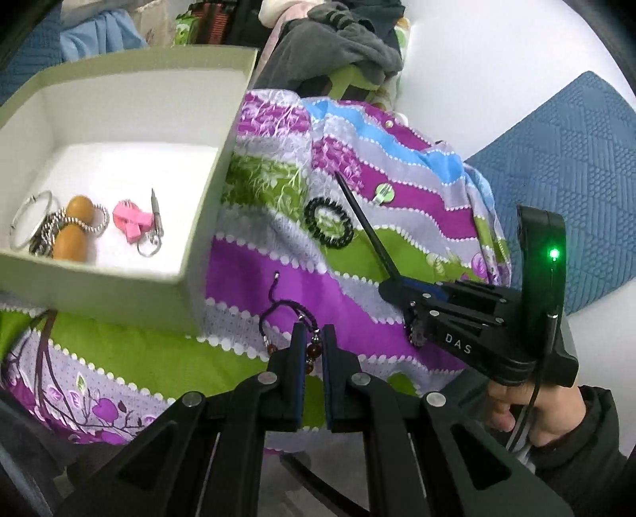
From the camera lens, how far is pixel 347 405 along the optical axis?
0.070 metres

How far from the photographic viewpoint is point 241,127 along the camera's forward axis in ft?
0.747

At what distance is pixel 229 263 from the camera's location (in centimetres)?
17.0

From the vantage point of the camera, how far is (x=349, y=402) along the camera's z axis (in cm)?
7.1

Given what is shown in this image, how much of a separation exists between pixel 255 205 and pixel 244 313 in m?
0.082

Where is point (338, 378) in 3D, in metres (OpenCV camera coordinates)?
(0.009, 0.040, 0.082)

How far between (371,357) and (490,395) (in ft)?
0.371

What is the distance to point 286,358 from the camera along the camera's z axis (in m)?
0.092

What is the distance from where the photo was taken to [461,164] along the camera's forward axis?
1.174 feet

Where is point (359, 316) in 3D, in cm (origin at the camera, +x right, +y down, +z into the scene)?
(3.5, 3.8, 18.1)

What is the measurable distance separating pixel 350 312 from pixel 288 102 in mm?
252

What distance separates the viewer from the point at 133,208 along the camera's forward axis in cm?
14.7

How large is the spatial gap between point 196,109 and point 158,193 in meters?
0.079

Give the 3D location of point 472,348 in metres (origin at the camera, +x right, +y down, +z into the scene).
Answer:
(0.094, 0.048, 0.116)

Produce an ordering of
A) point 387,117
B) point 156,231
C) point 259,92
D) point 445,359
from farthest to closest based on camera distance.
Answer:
point 387,117, point 259,92, point 445,359, point 156,231

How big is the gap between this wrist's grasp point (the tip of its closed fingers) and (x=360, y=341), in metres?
0.059

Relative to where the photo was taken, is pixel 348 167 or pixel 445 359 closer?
pixel 445 359

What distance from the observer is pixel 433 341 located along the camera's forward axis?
0.142 m

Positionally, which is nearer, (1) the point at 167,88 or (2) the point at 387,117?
(1) the point at 167,88

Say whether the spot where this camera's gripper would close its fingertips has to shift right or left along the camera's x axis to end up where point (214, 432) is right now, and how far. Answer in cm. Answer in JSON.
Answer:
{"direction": "left", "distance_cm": 3.2}

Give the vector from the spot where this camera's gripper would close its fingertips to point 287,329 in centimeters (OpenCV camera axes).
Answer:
(-1.7, 0.7, 3.1)

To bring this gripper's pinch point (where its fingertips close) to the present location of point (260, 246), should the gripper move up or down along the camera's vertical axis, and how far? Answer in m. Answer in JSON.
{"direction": "up", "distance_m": 0.050}

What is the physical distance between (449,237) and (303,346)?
12.57 inches

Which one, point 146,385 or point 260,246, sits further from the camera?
point 260,246

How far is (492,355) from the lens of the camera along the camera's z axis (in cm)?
10.4

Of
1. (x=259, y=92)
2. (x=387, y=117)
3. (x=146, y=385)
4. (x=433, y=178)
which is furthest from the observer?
(x=387, y=117)
